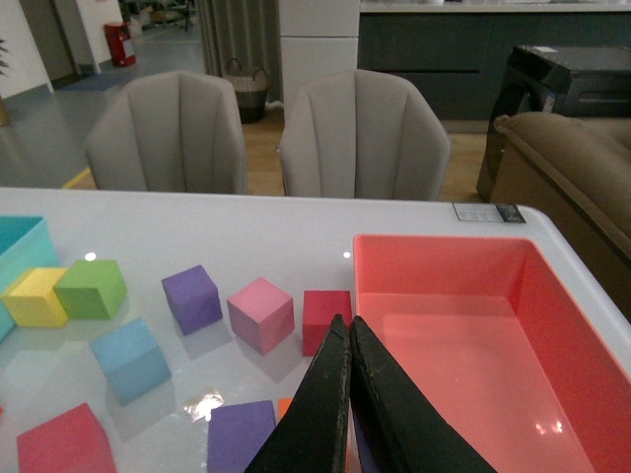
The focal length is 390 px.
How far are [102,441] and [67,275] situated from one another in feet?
0.845

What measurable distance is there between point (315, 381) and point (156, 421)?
1.428 ft

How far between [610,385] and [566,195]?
3.225ft

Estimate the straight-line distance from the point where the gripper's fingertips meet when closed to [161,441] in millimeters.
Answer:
404

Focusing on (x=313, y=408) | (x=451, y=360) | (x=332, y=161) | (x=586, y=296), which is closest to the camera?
(x=313, y=408)

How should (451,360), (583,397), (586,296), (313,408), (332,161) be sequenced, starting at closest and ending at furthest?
(313,408)
(583,397)
(451,360)
(586,296)
(332,161)

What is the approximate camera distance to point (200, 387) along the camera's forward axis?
467 millimetres

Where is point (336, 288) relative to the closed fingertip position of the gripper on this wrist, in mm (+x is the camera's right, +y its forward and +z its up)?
(24, 506, -50)

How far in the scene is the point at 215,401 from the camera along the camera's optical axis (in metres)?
0.453

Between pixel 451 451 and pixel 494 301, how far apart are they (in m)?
0.574

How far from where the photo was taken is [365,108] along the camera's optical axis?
108.7cm

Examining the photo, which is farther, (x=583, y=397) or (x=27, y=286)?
(x=27, y=286)

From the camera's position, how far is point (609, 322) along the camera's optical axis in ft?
1.793

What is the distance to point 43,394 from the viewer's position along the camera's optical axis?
18.06 inches

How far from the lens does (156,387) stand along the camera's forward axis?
1.531 ft

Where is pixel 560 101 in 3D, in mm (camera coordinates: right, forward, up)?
(993, 1579, 571)

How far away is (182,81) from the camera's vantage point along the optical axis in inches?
43.59

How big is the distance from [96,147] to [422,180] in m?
0.923

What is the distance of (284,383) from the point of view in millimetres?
472

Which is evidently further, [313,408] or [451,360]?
[451,360]

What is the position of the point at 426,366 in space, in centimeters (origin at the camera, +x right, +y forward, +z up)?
(13.7, 48.7, -15.5)

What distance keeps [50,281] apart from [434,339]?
1.724 feet

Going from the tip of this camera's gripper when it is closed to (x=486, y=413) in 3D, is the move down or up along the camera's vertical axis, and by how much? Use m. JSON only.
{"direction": "down", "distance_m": 0.170}

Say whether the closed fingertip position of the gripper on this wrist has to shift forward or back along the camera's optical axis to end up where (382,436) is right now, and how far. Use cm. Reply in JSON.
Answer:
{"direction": "back", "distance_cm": 3.2}

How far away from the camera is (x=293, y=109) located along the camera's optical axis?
1044 mm

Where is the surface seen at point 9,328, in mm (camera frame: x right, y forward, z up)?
(-418, 530, -119)

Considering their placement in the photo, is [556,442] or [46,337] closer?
[556,442]
